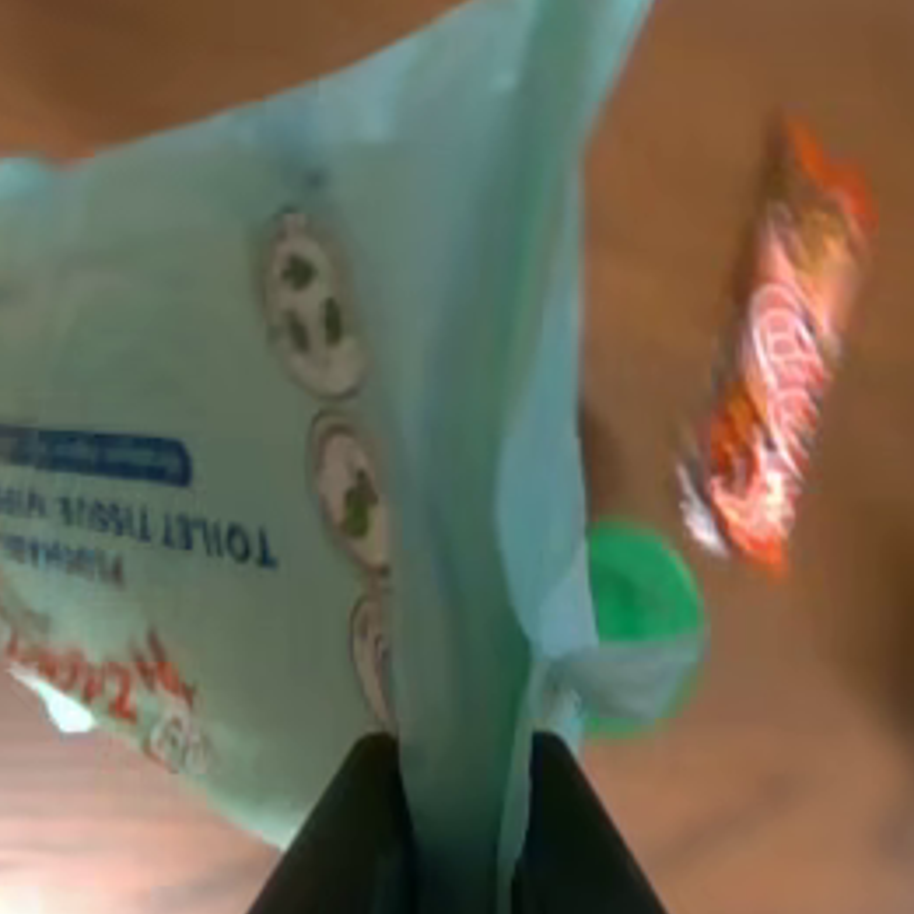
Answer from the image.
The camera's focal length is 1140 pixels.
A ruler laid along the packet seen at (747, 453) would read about 18.1cm.
